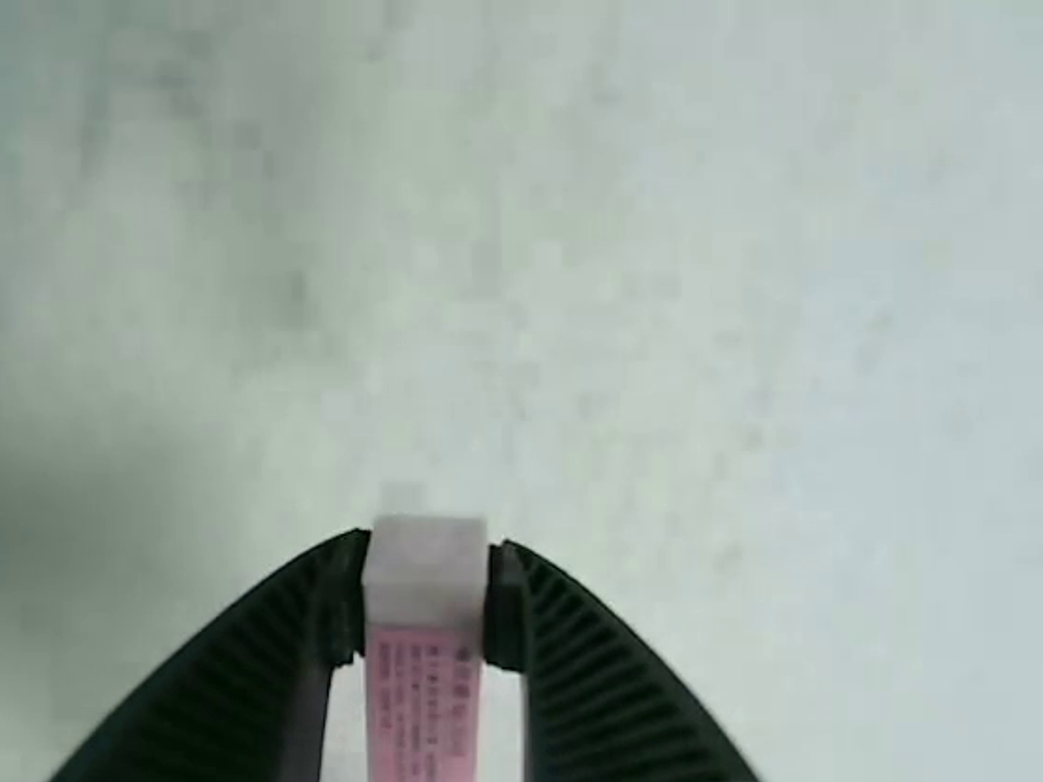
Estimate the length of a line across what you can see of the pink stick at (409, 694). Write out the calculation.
Actual size ≈ 1.8 cm
Opposite edges: (364, 692), (480, 698)
Apparent size = √((480 - 364)² + (698 - 692)²) = 116 px
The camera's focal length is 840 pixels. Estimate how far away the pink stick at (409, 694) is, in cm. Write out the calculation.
Depth = focal length × actual size / apparent size = 840 × 1.8 / 116 = 13.0 cm
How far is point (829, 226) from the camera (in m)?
0.191
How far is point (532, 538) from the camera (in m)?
0.223
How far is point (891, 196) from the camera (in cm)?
18.9
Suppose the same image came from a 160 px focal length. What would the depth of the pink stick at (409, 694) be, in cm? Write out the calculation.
Depth = focal length × actual size / apparent size = 160 × 1.8 / 116 = 2.5 cm
